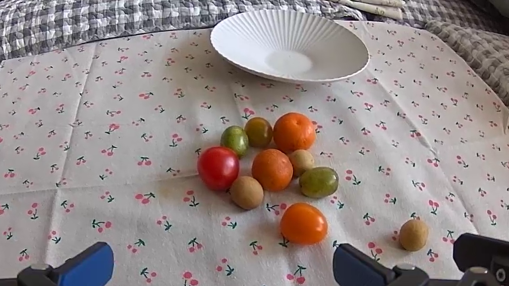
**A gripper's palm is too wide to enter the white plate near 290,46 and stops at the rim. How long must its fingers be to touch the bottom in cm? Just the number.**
3

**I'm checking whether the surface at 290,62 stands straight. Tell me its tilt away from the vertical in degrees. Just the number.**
88

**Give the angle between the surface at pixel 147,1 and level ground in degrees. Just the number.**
28

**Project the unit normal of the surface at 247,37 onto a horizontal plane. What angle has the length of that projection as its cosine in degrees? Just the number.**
62

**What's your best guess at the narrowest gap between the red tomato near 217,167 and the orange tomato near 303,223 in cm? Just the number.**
5

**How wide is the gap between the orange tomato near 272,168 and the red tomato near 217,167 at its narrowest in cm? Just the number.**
1

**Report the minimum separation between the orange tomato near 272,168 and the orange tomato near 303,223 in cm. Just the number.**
3

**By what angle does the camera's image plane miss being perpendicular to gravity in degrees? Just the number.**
47

